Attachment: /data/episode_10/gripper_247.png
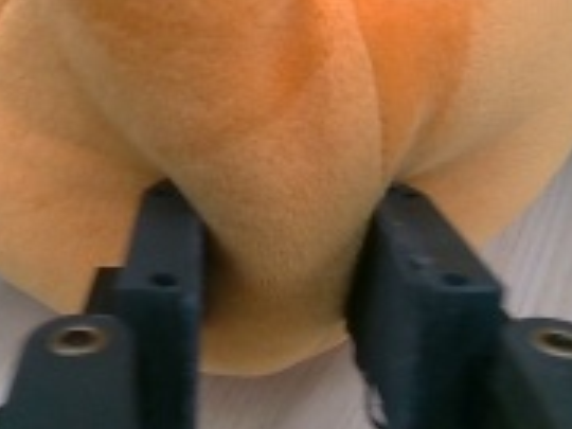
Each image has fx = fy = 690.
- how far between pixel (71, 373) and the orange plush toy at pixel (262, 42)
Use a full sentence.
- Taking depth into account, pixel (71, 373) and the orange plush toy at pixel (262, 42) are 4.4 centimeters apart.
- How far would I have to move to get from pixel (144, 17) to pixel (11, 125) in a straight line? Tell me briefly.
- Pixel (144, 17) and pixel (11, 125) sit about 3.1 centimeters from each other.
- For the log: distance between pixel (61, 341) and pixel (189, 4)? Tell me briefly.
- Pixel (61, 341) and pixel (189, 4) are 4.1 centimeters apart.
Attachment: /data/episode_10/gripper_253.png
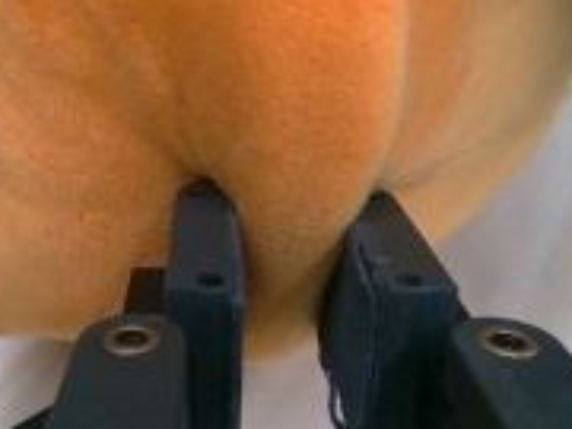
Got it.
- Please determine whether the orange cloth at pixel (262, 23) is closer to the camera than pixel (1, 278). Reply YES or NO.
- YES
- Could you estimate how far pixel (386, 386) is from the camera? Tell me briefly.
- Looking through the camera, pixel (386, 386) is about 7.4 centimeters away.
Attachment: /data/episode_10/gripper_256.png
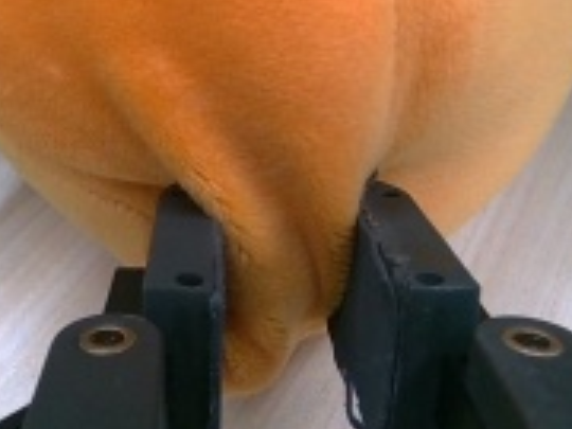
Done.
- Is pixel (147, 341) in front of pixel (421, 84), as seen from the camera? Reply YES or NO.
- YES
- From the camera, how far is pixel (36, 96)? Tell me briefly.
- From the lens, pixel (36, 96) is about 8.6 centimeters away.
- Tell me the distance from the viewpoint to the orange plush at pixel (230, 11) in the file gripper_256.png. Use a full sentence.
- The z-distance from the camera to the orange plush at pixel (230, 11) in the file gripper_256.png is 8.7 centimeters.
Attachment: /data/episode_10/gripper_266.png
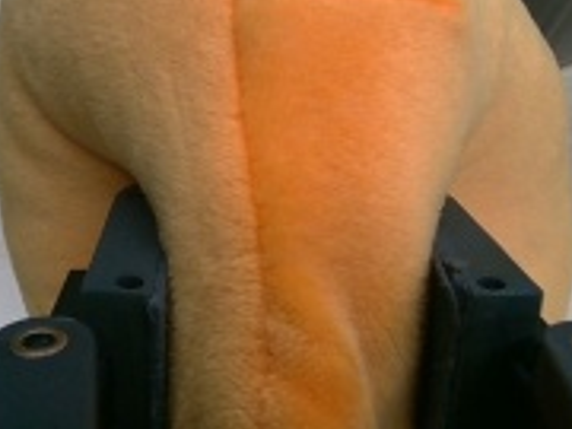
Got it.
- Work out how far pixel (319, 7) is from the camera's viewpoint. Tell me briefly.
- Pixel (319, 7) sits 8.1 centimeters from the camera.
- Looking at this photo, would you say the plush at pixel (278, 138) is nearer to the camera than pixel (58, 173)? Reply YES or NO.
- YES
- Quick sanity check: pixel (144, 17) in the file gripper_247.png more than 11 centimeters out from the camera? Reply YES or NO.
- NO
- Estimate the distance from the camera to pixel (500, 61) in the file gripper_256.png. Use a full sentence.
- In camera coordinates, pixel (500, 61) in the file gripper_256.png has a depth of 10.7 centimeters.
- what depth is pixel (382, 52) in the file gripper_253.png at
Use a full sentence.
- The range from the camera to pixel (382, 52) in the file gripper_253.png is 7.7 centimeters.
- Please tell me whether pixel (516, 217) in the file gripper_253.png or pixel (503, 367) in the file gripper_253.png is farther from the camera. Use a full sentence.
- For pixel (516, 217) in the file gripper_253.png versus pixel (503, 367) in the file gripper_253.png, the deeper object is pixel (516, 217) in the file gripper_253.png.
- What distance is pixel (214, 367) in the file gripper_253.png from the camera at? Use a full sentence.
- In camera coordinates, pixel (214, 367) in the file gripper_253.png has a depth of 7.2 centimeters.
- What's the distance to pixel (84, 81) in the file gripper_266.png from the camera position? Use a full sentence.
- Pixel (84, 81) in the file gripper_266.png sits 8.8 centimeters from the camera.
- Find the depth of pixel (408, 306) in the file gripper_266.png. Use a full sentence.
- Pixel (408, 306) in the file gripper_266.png lies at roughly 8.3 centimeters from the camera.
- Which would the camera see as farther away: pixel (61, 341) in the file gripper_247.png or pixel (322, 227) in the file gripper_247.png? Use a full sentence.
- As for pixel (61, 341) in the file gripper_247.png and pixel (322, 227) in the file gripper_247.png, the farther away is pixel (322, 227) in the file gripper_247.png.
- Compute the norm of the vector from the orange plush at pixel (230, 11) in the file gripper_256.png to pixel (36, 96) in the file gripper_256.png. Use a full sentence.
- Taking depth into account, the orange plush at pixel (230, 11) in the file gripper_256.png and pixel (36, 96) in the file gripper_256.png are 2.7 centimeters apart.
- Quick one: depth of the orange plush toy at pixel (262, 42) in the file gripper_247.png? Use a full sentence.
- Relative to the camera, the orange plush toy at pixel (262, 42) in the file gripper_247.png sits at a depth of 8.2 centimeters.
